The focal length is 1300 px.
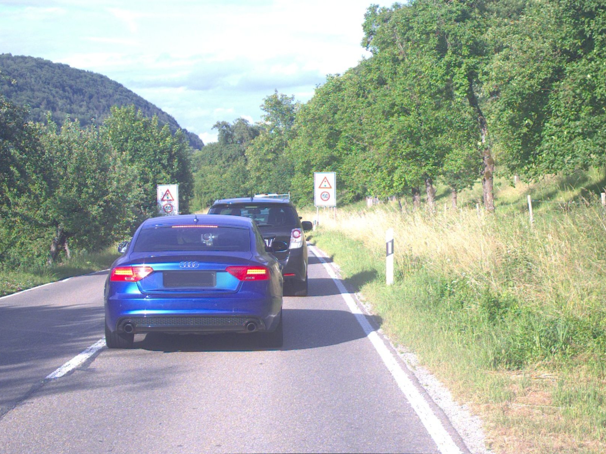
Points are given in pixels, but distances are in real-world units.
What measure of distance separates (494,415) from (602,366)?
2.78m

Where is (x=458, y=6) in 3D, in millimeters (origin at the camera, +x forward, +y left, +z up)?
(35977, -4327, 6091)

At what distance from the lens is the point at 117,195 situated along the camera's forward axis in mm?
54938

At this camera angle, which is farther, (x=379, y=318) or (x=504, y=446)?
(x=379, y=318)

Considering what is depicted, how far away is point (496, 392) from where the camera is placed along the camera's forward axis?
32.0ft

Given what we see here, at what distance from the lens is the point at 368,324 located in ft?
53.5

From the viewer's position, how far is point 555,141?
31.3 m

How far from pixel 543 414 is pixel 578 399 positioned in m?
0.36

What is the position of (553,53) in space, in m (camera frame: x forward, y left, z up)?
(31.92, -6.19, 4.26)

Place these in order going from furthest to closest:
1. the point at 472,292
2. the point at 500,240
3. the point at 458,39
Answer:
the point at 458,39, the point at 500,240, the point at 472,292

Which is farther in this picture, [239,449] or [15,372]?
[15,372]

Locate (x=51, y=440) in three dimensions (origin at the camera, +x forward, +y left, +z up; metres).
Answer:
(8.37, 1.62, -1.37)

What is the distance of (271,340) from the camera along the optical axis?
1306cm

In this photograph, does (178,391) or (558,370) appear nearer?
(178,391)

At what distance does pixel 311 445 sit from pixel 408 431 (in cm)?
88

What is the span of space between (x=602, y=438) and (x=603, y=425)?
0.29m

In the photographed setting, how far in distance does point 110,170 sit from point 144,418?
45079mm

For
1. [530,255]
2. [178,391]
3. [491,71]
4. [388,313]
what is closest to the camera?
[178,391]

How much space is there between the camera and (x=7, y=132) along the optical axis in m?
35.6

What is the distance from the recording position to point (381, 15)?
52865mm

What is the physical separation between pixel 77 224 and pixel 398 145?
1399 cm

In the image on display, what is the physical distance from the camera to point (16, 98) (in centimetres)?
3214

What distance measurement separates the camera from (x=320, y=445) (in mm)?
8250
